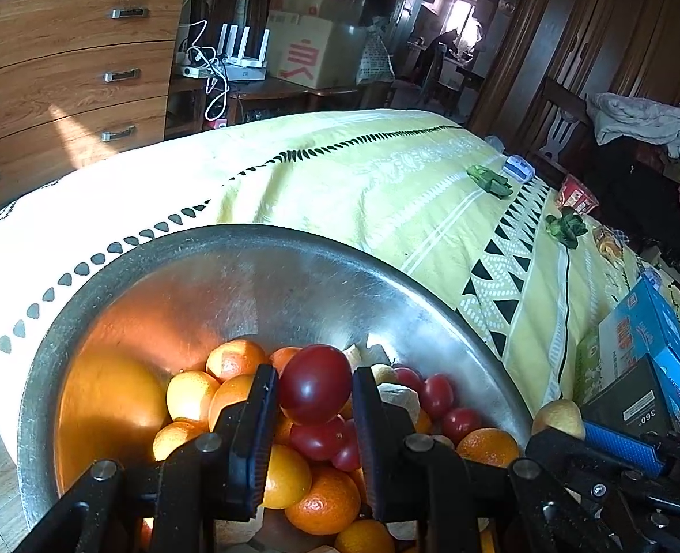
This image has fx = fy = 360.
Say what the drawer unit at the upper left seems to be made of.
It seems to be made of wood, or something with a wood-grain finish.

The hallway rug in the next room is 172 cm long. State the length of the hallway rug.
The hallway rug is 172 cm long.

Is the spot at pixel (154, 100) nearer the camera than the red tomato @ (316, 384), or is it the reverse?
The red tomato @ (316, 384)

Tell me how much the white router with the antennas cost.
Can't tell from the photo.

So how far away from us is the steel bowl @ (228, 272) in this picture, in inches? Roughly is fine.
Approximately 8 in

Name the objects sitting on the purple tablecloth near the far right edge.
The cloth isn't purple but pale yellow-green, and on it near the right edge are some boxes, leafy green pieces and a red and white container.

